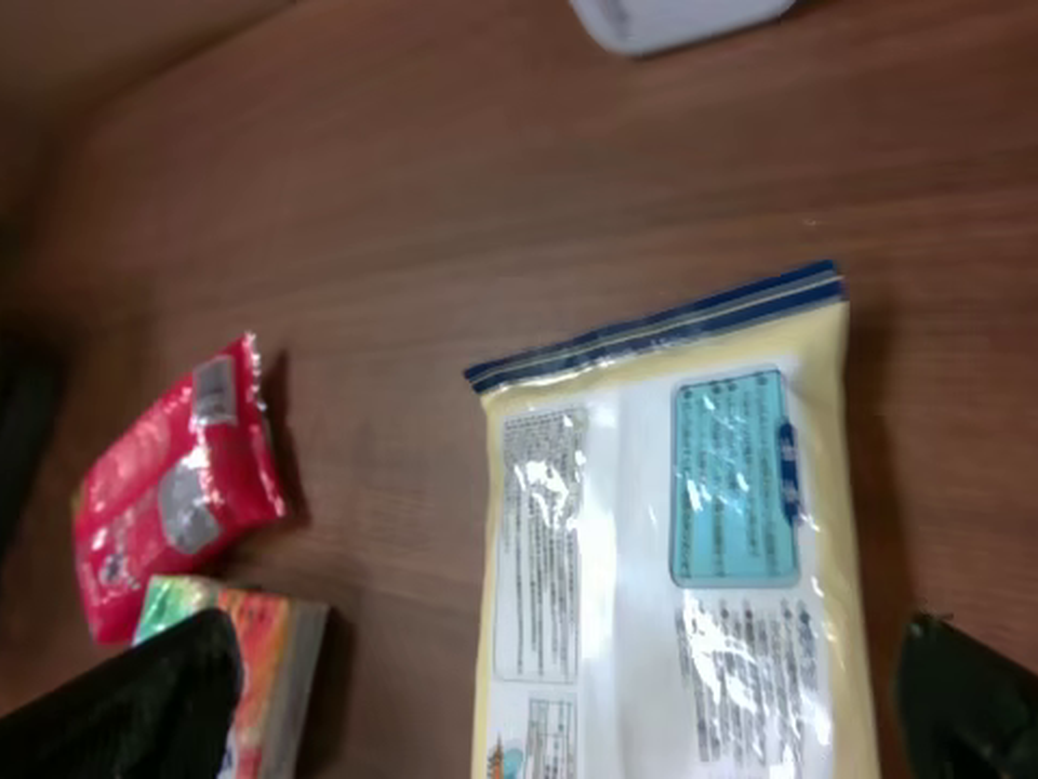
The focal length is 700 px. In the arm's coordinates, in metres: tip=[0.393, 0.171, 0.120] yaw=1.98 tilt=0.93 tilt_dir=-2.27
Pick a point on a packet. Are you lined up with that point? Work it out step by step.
Packet: pixel (671, 650)
Going straight down, the gripper lands at: (771, 653)
Error right in the picture ≈ -0.026 m
Error up in the picture ≈ 0.001 m
Picture right, in the arm's axes = (cos(yaw), sin(yaw)) = (cos(1.98), sin(1.98)) = (-0.398, 0.917)
Picture up, in the arm's axes = (-sin(yaw), cos(yaw)) = (-0.917, -0.398)
Move = error right · picture right + error up · picture up = -0.026 · (-0.398, 0.917) + 0.001 · (-0.917, -0.398) = (0.009, -0.024) m
Target = tip + move = (0.393, 0.171) + (0.009, -0.024) = (0.402, 0.147) m
Length of the move = √(0.009² + (-0.024)²) = 0.026 m
Lined up (within 0.02 m)? 0.026 ≥ 0.02, so no
